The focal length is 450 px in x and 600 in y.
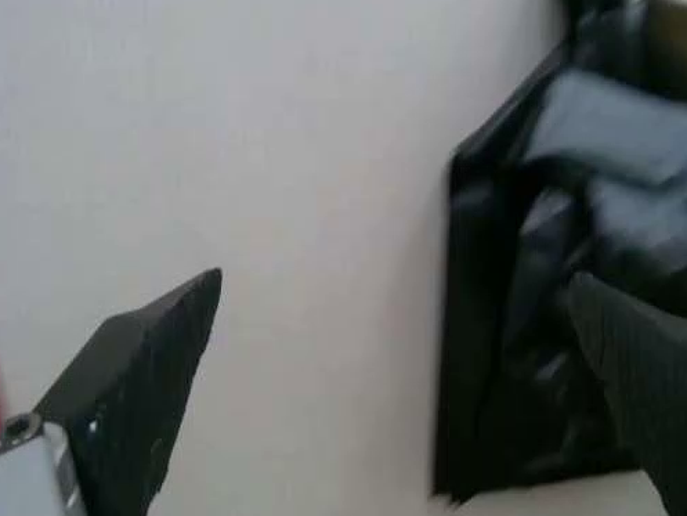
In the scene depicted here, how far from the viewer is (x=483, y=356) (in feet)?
1.340

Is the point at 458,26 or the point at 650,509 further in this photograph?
the point at 650,509

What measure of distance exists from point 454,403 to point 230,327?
0.233 metres

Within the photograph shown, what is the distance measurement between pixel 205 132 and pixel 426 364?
11.27 inches

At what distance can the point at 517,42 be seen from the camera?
0.421 metres

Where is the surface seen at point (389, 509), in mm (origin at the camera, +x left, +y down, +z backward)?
(-55, 223, -517)

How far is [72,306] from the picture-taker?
17.90 inches

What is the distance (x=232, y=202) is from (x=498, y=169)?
0.808 feet

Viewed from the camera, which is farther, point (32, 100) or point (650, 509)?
point (650, 509)

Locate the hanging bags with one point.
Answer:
(610, 228)

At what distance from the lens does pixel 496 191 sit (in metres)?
0.375

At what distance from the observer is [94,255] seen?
44.5cm

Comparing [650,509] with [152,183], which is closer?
[152,183]

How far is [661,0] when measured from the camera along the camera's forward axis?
1.192ft

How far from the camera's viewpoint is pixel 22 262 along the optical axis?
444 millimetres

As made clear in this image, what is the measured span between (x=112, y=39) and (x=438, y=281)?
0.350m

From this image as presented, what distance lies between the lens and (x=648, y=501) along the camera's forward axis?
0.528m

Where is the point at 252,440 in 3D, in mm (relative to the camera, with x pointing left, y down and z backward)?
(100, 152, -492)
